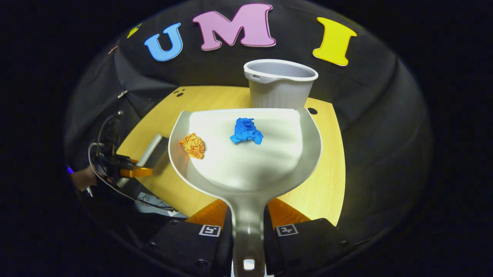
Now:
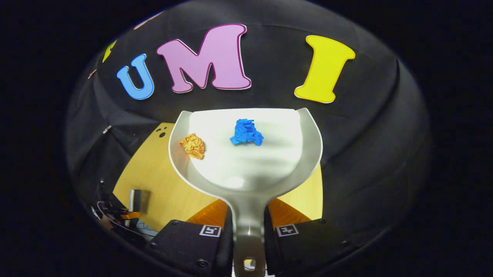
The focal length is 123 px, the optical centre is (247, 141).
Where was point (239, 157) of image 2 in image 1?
[239, 155]
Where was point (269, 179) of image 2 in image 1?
[270, 178]
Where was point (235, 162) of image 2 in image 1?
[236, 158]
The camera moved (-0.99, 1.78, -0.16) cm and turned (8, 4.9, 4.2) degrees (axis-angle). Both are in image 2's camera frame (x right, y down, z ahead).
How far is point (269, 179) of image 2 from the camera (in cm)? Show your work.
Match in image 1: (270, 178)
Lens distortion: too large to triangulate
Depth by eye ~ 14.4 cm
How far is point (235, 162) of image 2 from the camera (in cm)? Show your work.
Match in image 1: (236, 158)
Lens distortion: small
With the camera's turn undone = (236, 158) rotated by (-8, -4.9, -4.2) degrees = (227, 177)
Disparity in y = 177 - 162 = 15 px
Pixels from centre = 177 - 141 = 36 px
Depth = (focal length * move down - pixels from centre * move ahead) / disparity = (123 * 1.78 - 36 * (-0.16)) / 15 = (218.94 - (-5.76)) / 15 = 224.7 / 15 = 15.0 cm
